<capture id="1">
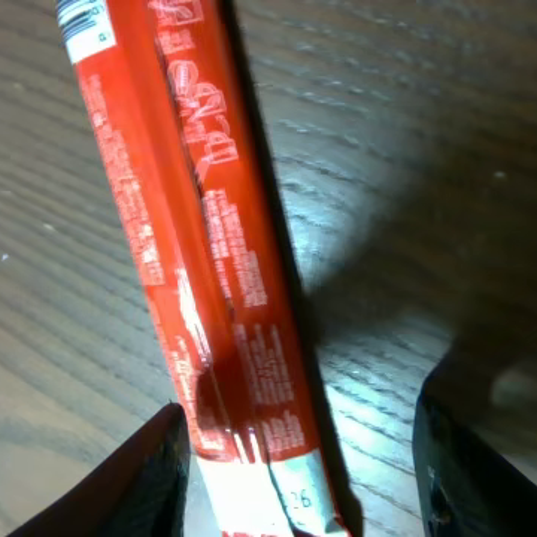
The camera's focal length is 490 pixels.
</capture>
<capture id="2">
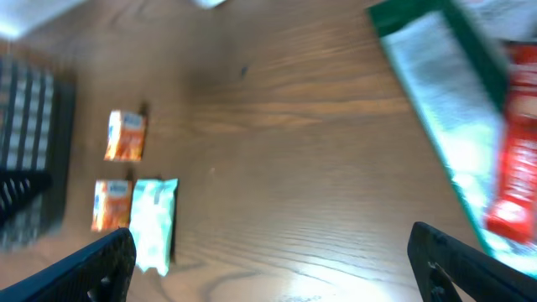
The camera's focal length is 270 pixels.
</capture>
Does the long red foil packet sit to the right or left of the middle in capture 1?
left
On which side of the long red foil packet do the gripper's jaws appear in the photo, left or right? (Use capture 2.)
left
